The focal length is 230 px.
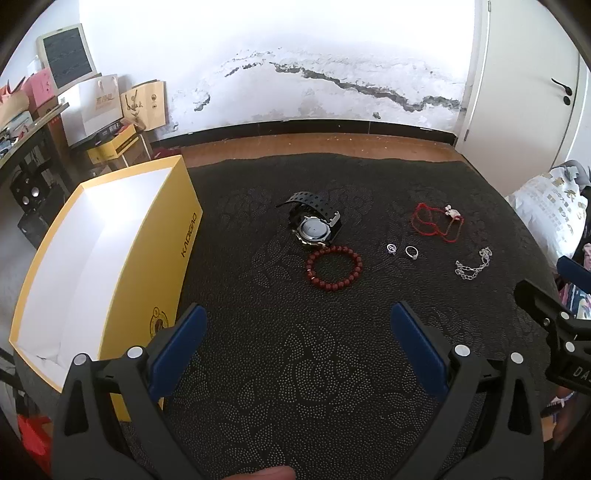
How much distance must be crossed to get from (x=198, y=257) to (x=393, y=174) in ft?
1.226

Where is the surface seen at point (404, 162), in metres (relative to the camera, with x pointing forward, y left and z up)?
(0.440, -0.238, 0.171)

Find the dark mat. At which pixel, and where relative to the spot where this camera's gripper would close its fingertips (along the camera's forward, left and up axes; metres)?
(296,369), offset (0.067, 0.000, -0.094)

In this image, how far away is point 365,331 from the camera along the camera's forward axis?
22.1 cm

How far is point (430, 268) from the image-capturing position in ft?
0.874

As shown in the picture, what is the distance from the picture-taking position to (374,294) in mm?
248

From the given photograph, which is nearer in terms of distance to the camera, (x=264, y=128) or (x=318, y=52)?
(x=318, y=52)

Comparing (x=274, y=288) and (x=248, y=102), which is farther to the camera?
(x=248, y=102)

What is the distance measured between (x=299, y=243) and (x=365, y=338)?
0.482 feet

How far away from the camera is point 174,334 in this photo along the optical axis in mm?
79

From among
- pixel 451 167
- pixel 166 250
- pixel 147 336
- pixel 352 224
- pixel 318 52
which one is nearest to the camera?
pixel 147 336

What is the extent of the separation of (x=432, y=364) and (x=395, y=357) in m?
0.163

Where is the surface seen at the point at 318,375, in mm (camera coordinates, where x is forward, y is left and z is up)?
(193, -21, -134)

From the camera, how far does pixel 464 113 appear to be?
1.226 metres

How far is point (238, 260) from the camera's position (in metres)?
0.284

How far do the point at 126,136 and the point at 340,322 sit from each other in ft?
4.688

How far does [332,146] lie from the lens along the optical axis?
4.476ft

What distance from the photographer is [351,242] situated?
0.298 m
